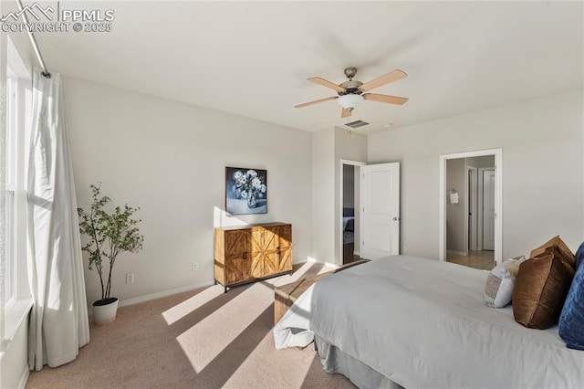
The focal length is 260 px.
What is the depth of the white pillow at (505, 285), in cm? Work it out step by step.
Edge pixels: (510, 258), (493, 307)
True size: about 34.5 cm
Size in pixels = sqrt((510 - 493)^2 + (307 - 258)^2) = 52 px
Distance from the camera = focal length * true size / size in pixels = 260 * 34.5 / 52 = 172.5 cm
